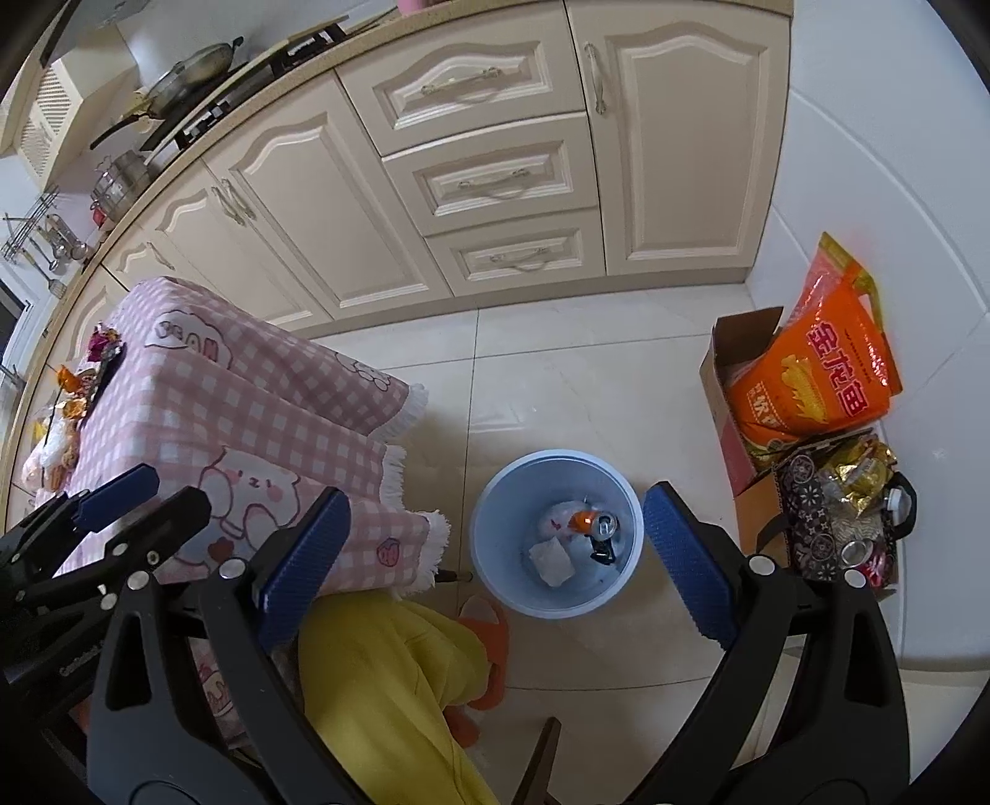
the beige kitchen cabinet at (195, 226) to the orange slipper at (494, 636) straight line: 122 centimetres
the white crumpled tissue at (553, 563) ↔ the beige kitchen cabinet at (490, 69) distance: 89 centimetres
